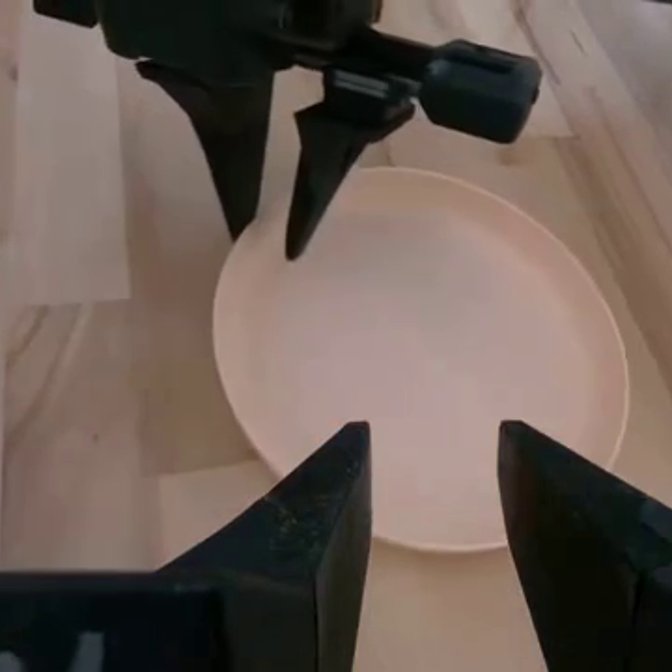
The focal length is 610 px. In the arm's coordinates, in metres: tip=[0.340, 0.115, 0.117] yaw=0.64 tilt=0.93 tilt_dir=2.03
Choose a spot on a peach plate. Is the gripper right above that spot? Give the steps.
Peach plate: pixel (434, 465)
Going straight down, the gripper lands at: (329, 576)
Gap right in the picture ≈ 0.042 m
Gap up in the picture ≈ 0.046 m
Picture right, in the arm's axes = (cos(yaw), sin(yaw)) = (cos(0.64), sin(0.64)) = (0.802, 0.597)
Picture up, in the arm's axes = (-sin(yaw), cos(yaw)) = (-0.597, 0.802)
Move = gap right × picture right + gap up × picture up = 0.042 × (0.802, 0.597) + 0.046 × (-0.597, 0.802) = (0.006, 0.062) m
Goal = tip + move = (0.340, 0.115) + (0.006, 0.062) = (0.346, 0.177) m
Length of the move = √(0.006² + 0.062²) = 0.062 m
Lined up (within 0.02 m)? 0.062 ≥ 0.02, so no
